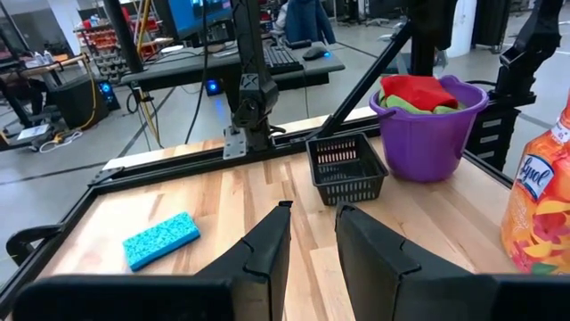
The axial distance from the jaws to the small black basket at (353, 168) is 41 centimeters.
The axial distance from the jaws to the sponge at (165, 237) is 27 centimeters.
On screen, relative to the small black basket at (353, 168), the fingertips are lower.
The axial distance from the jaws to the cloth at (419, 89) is 35 centimeters.
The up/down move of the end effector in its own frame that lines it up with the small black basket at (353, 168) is 14 centimeters down.
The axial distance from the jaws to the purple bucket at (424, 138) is 30 centimeters.
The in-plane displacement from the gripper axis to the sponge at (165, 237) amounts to 20 centimeters left and 20 centimeters down.
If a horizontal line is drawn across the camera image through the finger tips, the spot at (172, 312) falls below it.
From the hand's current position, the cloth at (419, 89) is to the right.
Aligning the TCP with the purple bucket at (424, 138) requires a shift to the right.
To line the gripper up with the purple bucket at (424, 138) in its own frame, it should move 18 centimeters right and 5 centimeters down.
